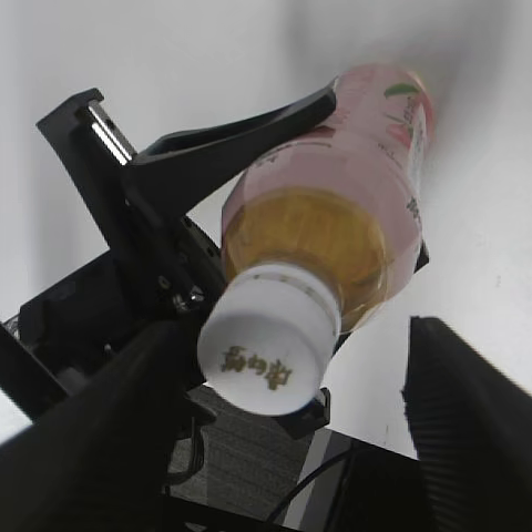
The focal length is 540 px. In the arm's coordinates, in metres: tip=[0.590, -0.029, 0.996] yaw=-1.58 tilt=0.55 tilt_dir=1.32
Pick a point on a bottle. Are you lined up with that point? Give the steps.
Bottle: pixel (323, 229)
Where the gripper would land: (294, 360)
Offset right in the image ≈ 0.000 m
Offset up in the image ≈ 0.027 m
Image right, in the arm's axes = (cos(yaw), sin(yaw)) = (cos(-1.58), sin(-1.58)) = (-0.009, -1.000)
Image up, in the arm's axes = (-sin(yaw), cos(yaw)) = (1.000, -0.009)
Move = offset right · image right + offset up · image up = 0.000 · (-0.009, -1.000) + 0.027 · (1.000, -0.009) = (0.027, 0.000) m
Goal = tip + move = (0.590, -0.029) + (0.027, 0.000) = (0.617, -0.029) m
Distance to move = √(0.027² + 0.000²) = 0.027 m
Lined up (within 0.02 m)? 0.027 ≥ 0.02, so no
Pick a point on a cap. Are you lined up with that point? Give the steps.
Cap: pixel (268, 337)
Where the gripper would land: (294, 360)
Offset right in the image ≈ 0.004 m
Offset up in the image ≈ 0.014 m
Image right, in the arm's axes = (cos(yaw), sin(yaw)) = (cos(-1.58), sin(-1.58)) = (-0.009, -1.000)
Image up, in the arm's axes = (-sin(yaw), cos(yaw)) = (1.000, -0.009)
Move = offset right · image right + offset up · image up = 0.004 · (-0.009, -1.000) + 0.014 · (1.000, -0.009) = (0.014, -0.004) m
Goal = tip + move = (0.590, -0.029) + (0.014, -0.004) = (0.604, -0.033) m
Distance to move = √(0.014² + (-0.004)²) = 0.015 m
Lined up (within 0.02 m)? 0.015 < 0.02, so yes
